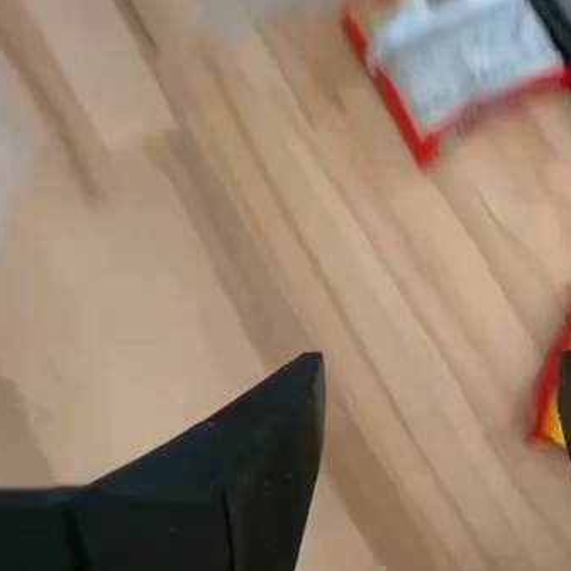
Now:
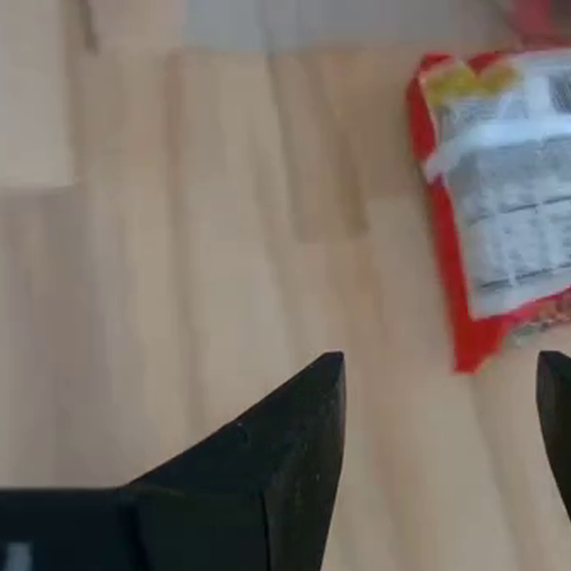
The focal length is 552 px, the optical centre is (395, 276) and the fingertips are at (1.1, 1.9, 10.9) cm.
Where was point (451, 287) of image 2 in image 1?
[402, 125]
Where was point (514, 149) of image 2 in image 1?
[412, 35]
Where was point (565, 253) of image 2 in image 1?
[456, 84]
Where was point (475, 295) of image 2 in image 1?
[416, 122]
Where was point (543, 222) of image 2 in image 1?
[439, 70]
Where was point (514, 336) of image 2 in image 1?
[444, 142]
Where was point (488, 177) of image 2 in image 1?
[402, 53]
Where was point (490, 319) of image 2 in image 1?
[429, 137]
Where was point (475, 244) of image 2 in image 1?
[407, 94]
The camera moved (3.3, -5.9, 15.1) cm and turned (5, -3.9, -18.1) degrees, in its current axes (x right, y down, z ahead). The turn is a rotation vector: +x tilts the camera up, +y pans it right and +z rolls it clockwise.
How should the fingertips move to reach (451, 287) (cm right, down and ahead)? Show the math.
Same point in image 1: (402, 125)
Lens distortion: small
With the camera's turn undone = (402, 125) rotated by (-5, 3.9, 18.1) degrees = (477, 190)
Shift in y = 190 - 287 = -97 px
Pixels from centre = 190 - 276 = -86 px
Depth = (focal length * move down - pixels from centre * move ahead) / shift = (552 * (-5.9) - (-86) * 15.1) / (-97) = (-3256.8 - (-1298.6)) / (-97) = -1958.2 / (-97) = 20.2 cm
Right of the camera = (x - centre x) * depth / focal length = (451 - 395) * 20.2 / 552 = 2.0 cm
Down from the camera = (y - centre y) * depth / focal length = (287 - 276) * 20.2 / 552 = 0.4 cm
From the fingertips = (right, down, depth) - fingertips = (2.0, 0.4, 20.2) - (1.1, 1.9, 10.9) = (0.9, -1.5, 9.3) cm
If I closed now, would that point be between the fingertips? no
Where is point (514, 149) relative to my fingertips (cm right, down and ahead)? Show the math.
Same point in image 1: (412, 35)
Lens distortion: small, but the parallax is too slight for a reliable depth
Estimated depth: about 18.5 cm
Right of the camera = (x - centre x) * depth / focal length = (514 - 395) * 18.5 / 552 = 4.0 cm
Down from the camera = (y - centre y) * depth / focal length = (149 - 276) * 18.5 / 552 = -4.3 cm
From the fingertips = (right, down, depth) - fingertips = (4.0, -4.3, 18.5) - (1.1, 1.9, 10.9) = (2.9, -6.2, 7.6) cm
If I closed now, would that point be between the fingertips? no
